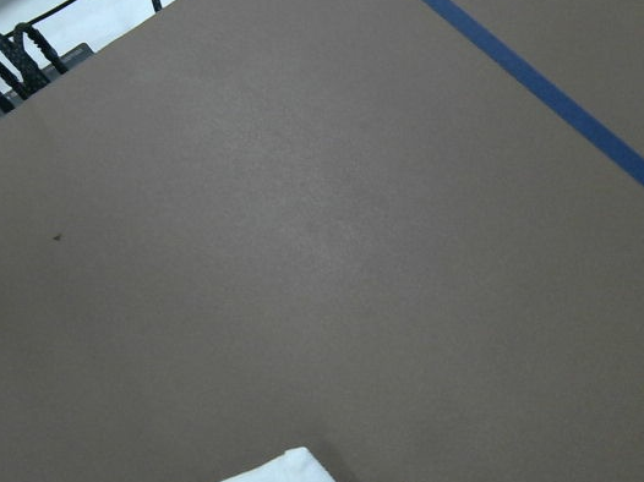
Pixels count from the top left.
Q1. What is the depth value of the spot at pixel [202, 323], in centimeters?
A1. 24

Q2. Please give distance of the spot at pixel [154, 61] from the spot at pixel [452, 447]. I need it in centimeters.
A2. 23

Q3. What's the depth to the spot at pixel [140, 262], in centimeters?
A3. 25

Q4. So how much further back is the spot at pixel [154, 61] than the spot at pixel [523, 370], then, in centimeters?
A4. 8

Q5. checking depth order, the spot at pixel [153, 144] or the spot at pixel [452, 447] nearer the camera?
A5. spot at pixel [452, 447]

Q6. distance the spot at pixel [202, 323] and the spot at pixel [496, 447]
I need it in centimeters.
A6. 12

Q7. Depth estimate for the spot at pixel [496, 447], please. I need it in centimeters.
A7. 21

